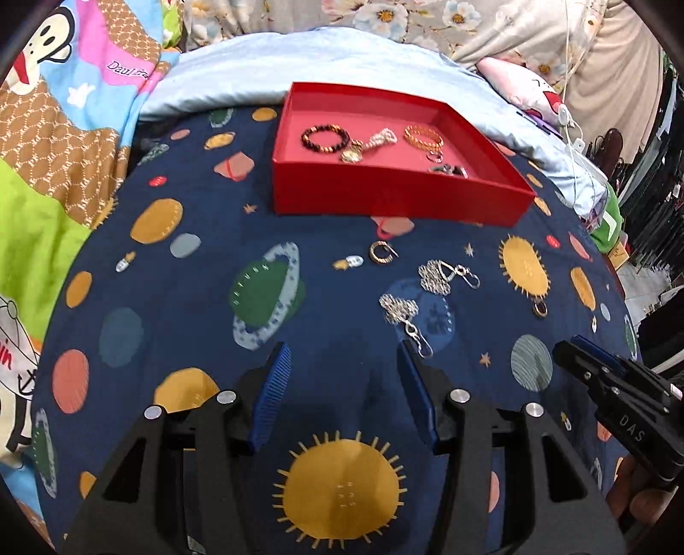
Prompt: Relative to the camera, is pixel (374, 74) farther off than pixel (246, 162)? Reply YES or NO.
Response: YES

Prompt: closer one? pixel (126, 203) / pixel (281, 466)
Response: Pixel (281, 466)

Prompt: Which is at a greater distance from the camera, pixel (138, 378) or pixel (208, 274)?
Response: Pixel (208, 274)

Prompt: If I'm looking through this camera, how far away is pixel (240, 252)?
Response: 17.4 cm

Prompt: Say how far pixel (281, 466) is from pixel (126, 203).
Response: 26.5 cm

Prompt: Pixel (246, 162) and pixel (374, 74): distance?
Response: 37.4 cm

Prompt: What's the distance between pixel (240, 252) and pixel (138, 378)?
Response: 11.0 cm

